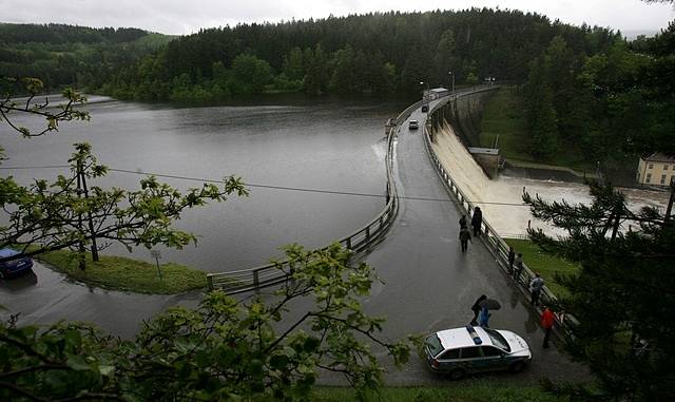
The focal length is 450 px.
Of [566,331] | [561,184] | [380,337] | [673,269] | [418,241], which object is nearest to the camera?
[673,269]

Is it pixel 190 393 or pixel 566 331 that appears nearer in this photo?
pixel 190 393

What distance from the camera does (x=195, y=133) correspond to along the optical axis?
208ft

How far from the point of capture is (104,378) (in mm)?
2600

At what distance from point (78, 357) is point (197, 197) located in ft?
12.7

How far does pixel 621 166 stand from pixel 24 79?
73.8 meters

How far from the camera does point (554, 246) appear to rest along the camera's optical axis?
824 centimetres

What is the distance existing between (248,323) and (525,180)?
61368 millimetres

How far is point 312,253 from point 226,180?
2973mm

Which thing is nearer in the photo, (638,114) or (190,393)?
(190,393)

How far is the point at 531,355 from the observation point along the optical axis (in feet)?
39.9

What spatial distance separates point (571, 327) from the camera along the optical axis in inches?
336

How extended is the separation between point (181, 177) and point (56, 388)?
4291 centimetres

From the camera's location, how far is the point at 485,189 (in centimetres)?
5028

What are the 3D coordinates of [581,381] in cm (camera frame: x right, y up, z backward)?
(612, -452, -1139)

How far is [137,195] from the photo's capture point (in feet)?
20.6

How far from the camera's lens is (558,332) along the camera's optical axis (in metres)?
13.5

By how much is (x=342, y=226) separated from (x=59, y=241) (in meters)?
26.3

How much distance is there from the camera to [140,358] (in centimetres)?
344

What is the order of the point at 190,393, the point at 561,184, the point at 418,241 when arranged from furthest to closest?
1. the point at 561,184
2. the point at 418,241
3. the point at 190,393

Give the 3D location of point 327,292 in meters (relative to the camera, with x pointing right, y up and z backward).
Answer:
(-0.09, -0.81, -4.00)

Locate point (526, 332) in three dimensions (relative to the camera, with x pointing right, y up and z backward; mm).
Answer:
(5725, -3987, -13734)

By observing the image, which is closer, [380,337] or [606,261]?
[606,261]
